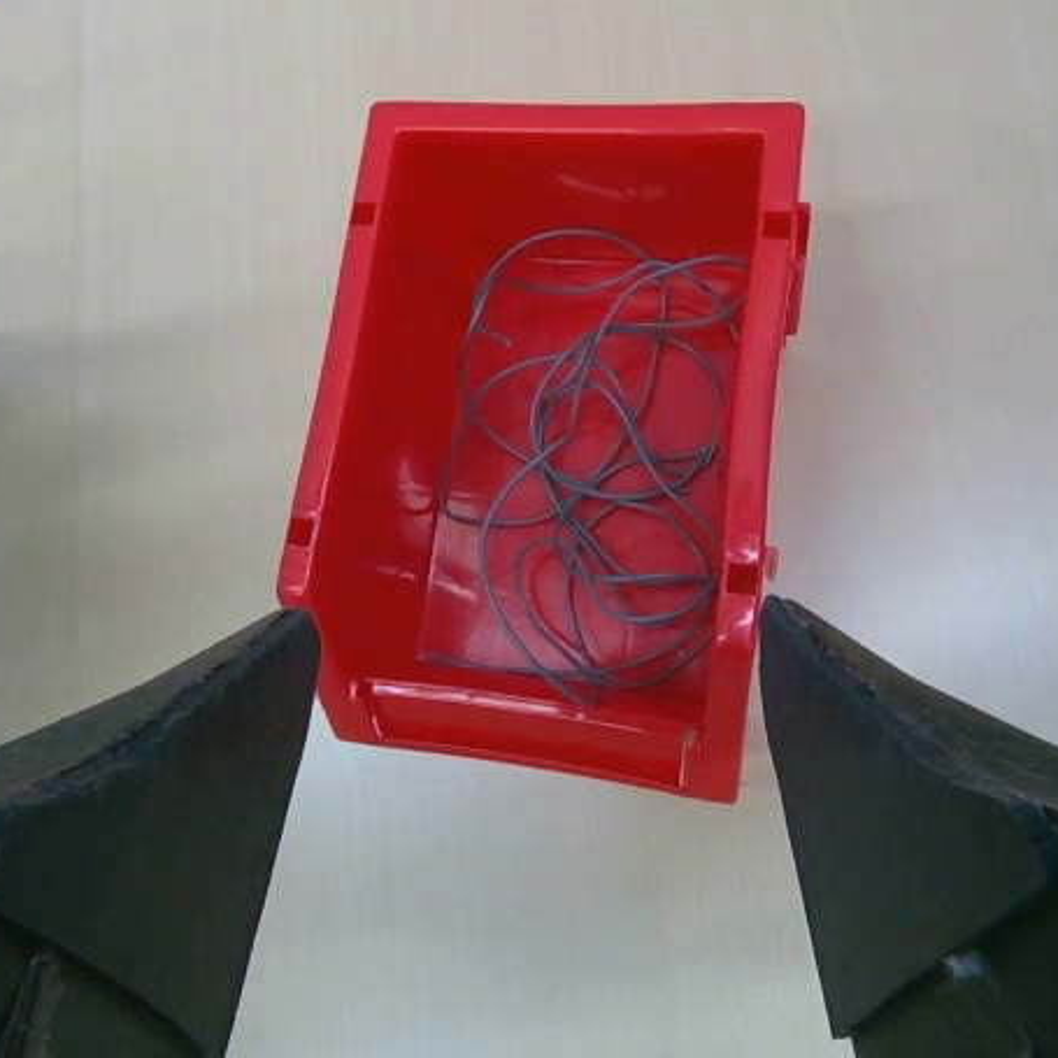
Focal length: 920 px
Q: What gripper opening do I need for the red bin at (342, 408)? Tell me briefly.
A: roughly 11.8 centimeters
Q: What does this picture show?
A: A red plastic bin holding loosely tangled grey wires or cords sits on a pale surface, with two dark gripper fingers reaching in from the lower corners.
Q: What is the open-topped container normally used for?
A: Storing small parts or items
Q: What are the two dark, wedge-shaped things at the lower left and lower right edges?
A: They are the fingers of the gripper.
Q: Camera distance of the red bin at (342, 408)? Tell me briefly.
A: Roughly 23.9 centimeters.
Q: Sanity check: how long is the red bin at (342, 408) really? Tell me briefly.
A: Around 18.0 centimeters, longest side.
